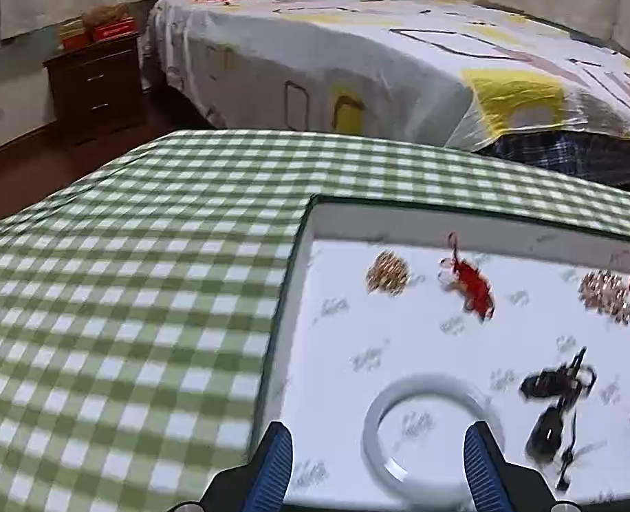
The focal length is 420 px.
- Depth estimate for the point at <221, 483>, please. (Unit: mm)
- The point at <221, 483> sits about 86 mm away.
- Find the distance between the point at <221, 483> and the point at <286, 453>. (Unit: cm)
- Just about 2.8 cm.
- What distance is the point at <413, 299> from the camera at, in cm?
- I'd say 26.4 cm.
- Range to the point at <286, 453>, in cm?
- About 11.0 cm.
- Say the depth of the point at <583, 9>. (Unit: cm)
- It's 132.3 cm away.
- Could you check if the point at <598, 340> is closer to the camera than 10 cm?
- No
